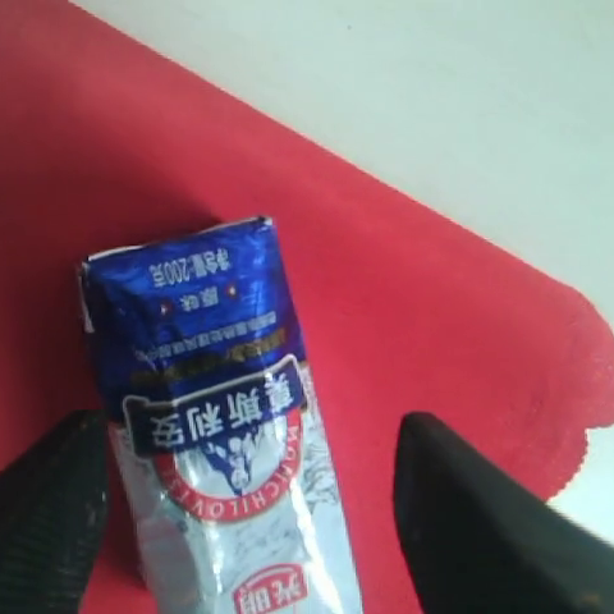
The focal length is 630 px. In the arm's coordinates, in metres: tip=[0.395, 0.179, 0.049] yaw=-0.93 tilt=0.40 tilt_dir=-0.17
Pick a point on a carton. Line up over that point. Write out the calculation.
Carton: pixel (215, 385)
Spot straight below the gripper: (220, 419)
Gap right in the image ≈ -0.001 m
Gap up in the image ≈ 0.007 m
Image right, in the arm's axes = (cos(yaw), sin(yaw)) = (cos(-0.93), sin(-0.93)) = (0.598, -0.802)
Image up, in the arm's axes = (-sin(yaw), cos(yaw)) = (0.802, 0.598)
Move = gap right × image right + gap up × image up = -0.001 × (0.598, -0.802) + 0.007 × (0.802, 0.598) = (0.005, 0.005) m
Goal = tip + move = (0.395, 0.179) + (0.005, 0.005) = (0.400, 0.184) m
Distance to move = √(0.005² + 0.005²) = 0.007 m
Lined up before the move (within 0.02 m)? 0.007 < 0.02, so yes
